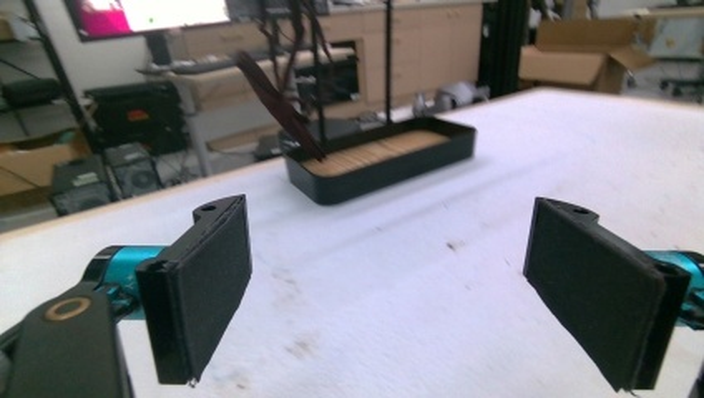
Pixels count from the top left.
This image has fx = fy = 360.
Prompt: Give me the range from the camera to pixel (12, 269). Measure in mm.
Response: 278 mm.

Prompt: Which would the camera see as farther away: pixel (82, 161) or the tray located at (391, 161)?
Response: Pixel (82, 161).

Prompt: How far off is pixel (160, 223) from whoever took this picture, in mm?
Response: 324 mm.

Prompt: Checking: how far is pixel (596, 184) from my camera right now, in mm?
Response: 324 mm.

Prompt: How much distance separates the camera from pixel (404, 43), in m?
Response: 3.052 m.

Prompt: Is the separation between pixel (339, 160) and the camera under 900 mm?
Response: Yes.

